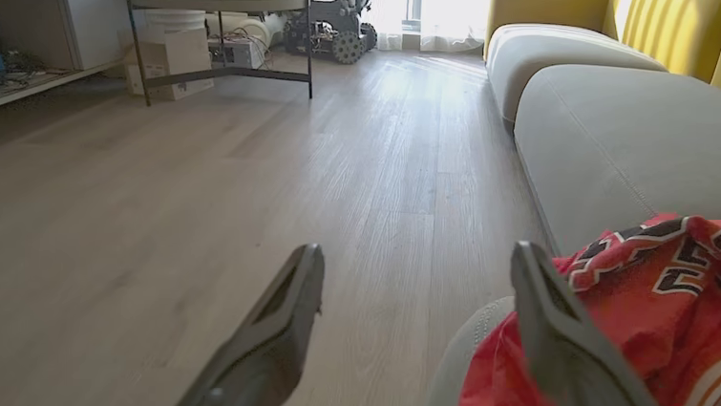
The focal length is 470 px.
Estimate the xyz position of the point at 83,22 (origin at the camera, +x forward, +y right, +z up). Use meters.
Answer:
(2.068, -1.154, 0.758)

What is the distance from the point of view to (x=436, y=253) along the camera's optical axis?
116.2cm

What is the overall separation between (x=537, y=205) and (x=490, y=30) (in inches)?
72.43

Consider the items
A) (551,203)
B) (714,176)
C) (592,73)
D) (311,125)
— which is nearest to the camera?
(714,176)

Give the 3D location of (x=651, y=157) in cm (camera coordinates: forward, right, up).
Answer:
(75.7, 49.6, 7.7)

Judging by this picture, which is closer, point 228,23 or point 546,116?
point 546,116

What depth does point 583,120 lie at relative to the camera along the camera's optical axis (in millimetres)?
1006

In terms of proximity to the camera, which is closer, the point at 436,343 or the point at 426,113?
the point at 436,343

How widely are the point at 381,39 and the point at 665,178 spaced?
11.208 ft

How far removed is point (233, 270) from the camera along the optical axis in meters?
1.12

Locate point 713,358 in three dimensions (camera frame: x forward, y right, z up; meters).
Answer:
(0.229, 0.182, -0.081)

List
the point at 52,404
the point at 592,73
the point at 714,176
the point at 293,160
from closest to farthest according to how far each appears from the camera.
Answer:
the point at 714,176 < the point at 52,404 < the point at 592,73 < the point at 293,160

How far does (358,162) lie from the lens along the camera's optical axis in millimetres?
1683

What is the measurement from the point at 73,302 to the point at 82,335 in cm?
11.6

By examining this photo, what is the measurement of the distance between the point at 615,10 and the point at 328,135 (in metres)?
1.68

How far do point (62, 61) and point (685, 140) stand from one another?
2.29 metres

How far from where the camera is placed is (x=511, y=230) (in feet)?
4.07

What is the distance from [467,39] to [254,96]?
78.54 inches

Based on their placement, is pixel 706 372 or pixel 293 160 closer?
pixel 706 372

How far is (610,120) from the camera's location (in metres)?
0.95

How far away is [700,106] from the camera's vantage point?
39.44 inches

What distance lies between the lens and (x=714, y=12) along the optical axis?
4.656 ft

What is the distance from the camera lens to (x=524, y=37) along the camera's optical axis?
1.95 metres
